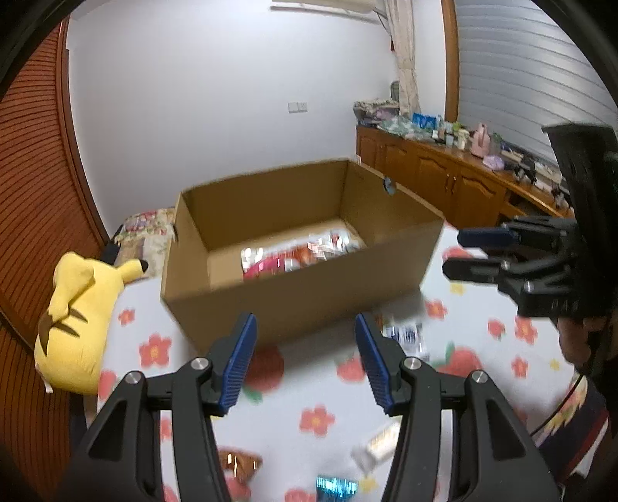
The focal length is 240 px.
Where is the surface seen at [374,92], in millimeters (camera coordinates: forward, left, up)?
(1834, -654, 1581)

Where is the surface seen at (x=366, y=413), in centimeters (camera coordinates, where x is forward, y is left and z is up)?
(19.7, -6.0, -15.9)

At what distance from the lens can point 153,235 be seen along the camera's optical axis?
0.95 meters

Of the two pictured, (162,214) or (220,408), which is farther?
(162,214)

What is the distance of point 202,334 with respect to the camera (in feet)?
0.66

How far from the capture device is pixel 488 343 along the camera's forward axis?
0.24 meters

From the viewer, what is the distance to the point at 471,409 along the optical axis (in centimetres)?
5.0

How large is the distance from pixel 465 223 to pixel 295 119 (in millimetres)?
1556

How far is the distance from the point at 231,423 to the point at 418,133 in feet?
6.36

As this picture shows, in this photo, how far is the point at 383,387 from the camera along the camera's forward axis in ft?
0.23

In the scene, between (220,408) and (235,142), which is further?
(235,142)

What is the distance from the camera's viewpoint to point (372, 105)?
1688 millimetres

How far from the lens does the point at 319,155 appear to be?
2086 millimetres

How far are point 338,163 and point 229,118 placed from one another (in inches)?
64.96

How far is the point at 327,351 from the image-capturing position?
257 millimetres

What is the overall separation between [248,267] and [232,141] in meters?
1.75

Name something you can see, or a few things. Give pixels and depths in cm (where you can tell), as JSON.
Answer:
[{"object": "small brown wrapped snack", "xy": [240, 463]}, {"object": "open cardboard box", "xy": [301, 297], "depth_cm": 21.8}, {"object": "yellow plush toy", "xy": [77, 309]}]

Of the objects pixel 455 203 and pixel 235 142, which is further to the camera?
pixel 235 142
